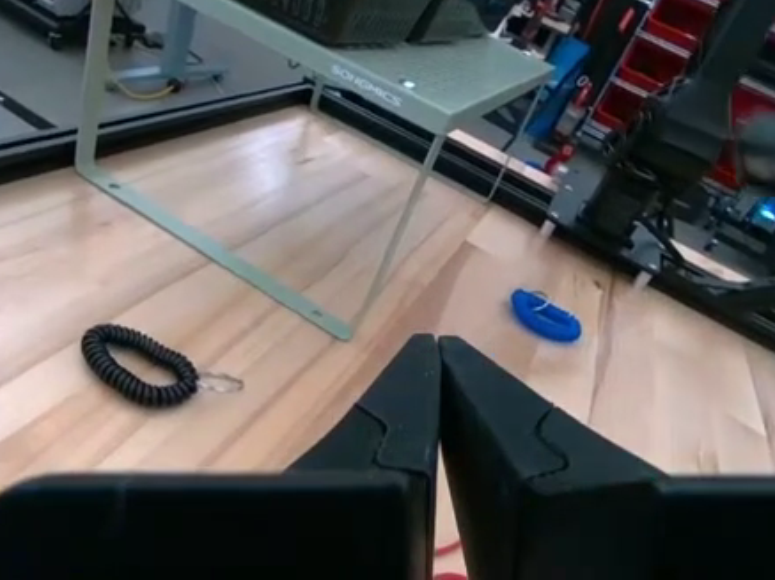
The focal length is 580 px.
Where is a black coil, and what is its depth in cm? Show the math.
Pixel: (155, 396)
Opposite edges: (82, 337), (191, 397)
Size in pixels = √((191 − 82)² + (397 − 337)²) = 124 px
True size ≈ 6.0 cm
Distance from the camera = focal length × true size / size in pixels = 580 × 6.0 / 124 = 28.1 cm
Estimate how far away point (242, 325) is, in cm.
33.0
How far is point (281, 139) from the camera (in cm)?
55.9
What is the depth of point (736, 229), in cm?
349.0
